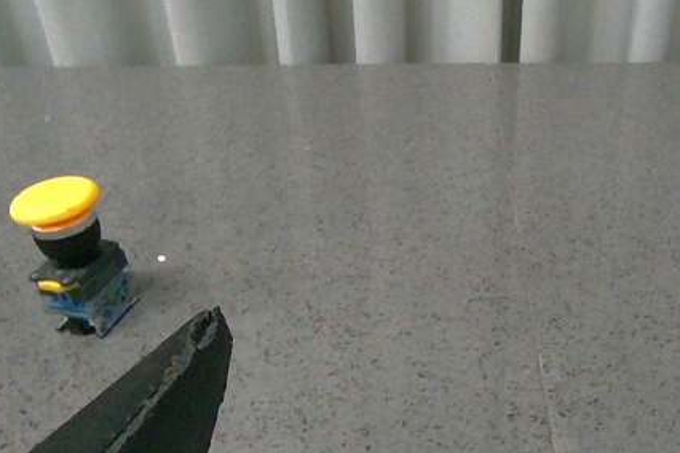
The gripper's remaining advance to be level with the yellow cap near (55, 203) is 174 millimetres.
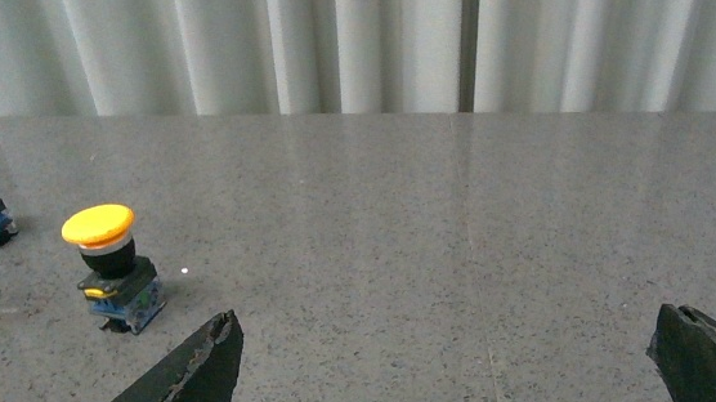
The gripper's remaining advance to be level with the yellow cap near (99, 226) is 174 millimetres.
